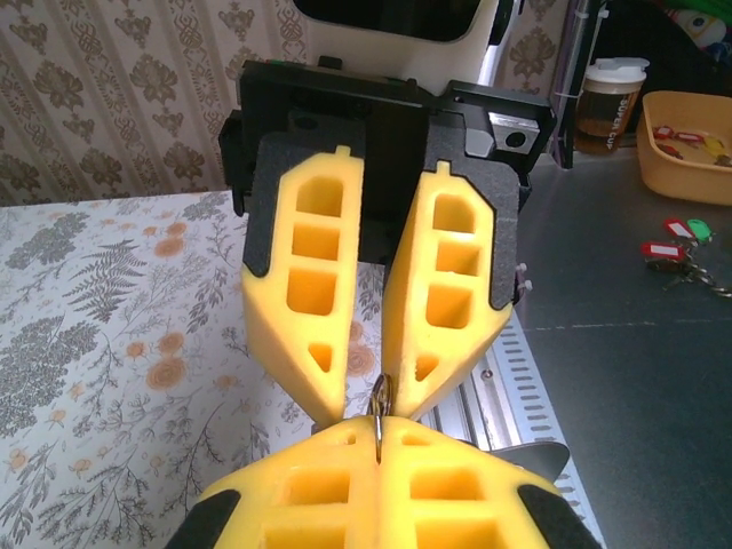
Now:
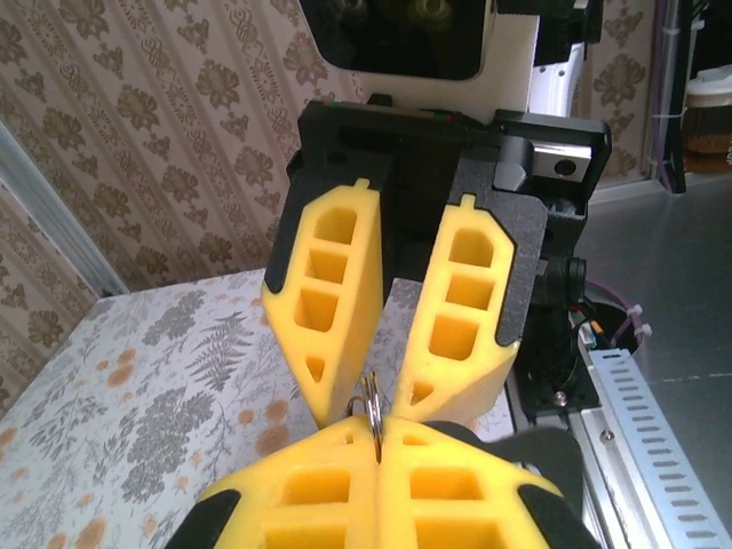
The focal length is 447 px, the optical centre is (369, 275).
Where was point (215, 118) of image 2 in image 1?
[109, 13]
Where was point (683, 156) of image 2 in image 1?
[574, 135]
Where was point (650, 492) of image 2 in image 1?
[515, 420]
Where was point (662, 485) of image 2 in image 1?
[526, 414]
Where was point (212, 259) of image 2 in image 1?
[96, 179]
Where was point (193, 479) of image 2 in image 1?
[72, 412]
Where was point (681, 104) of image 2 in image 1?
[579, 86]
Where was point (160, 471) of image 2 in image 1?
[31, 404]
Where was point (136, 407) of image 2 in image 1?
[0, 336]
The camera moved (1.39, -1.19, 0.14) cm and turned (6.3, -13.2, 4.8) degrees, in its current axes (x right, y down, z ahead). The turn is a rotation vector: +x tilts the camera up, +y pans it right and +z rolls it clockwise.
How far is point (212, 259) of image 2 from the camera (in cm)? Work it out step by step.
In image 1: (96, 179)
Lens distortion: small
Without the rotation = (96, 179) rotated by (-6.3, 13.2, -4.8) degrees = (220, 253)
Parallax in x = 220 - 212 = 8 px, too small to triangulate
Estimated depth ~ 86.3 cm
